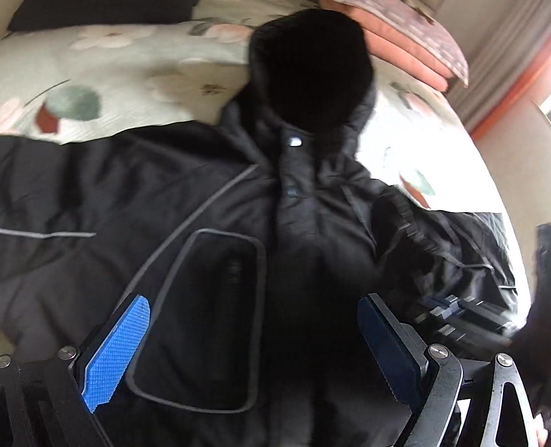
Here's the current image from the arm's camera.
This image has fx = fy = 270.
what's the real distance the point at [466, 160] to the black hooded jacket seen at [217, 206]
~786 mm

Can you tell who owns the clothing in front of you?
No, I can't tell who owns it.

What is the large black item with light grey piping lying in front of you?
It is a black jacket.

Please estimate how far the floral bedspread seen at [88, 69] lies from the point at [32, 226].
~311 mm

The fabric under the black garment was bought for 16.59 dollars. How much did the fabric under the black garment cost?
The fabric under the black garment cost 16.59 dollars.

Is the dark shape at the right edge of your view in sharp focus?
No, the dark shape at the right edge looks blurry.

